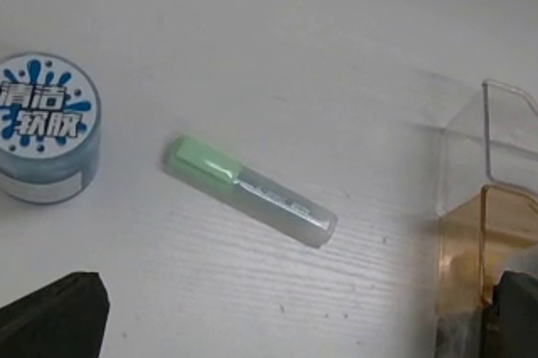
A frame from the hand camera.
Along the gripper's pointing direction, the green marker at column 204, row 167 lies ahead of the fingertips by 20.1 cm.
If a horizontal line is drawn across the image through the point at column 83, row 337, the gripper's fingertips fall above it.
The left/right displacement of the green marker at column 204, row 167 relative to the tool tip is 6.9 cm to the left.
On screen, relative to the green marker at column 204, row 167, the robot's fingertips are lower.
